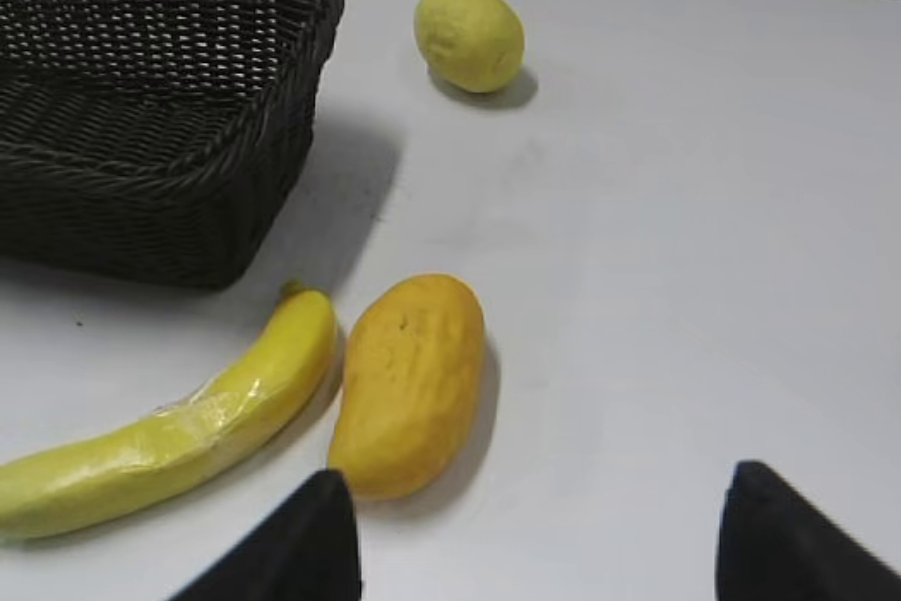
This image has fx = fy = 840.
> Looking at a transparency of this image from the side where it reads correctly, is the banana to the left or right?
Left.
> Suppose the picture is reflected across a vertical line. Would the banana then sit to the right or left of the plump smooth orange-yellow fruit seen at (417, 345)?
Right.
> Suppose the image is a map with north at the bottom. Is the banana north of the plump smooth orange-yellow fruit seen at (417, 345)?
Yes.
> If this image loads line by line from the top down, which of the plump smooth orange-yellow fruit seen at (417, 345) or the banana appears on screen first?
The plump smooth orange-yellow fruit.
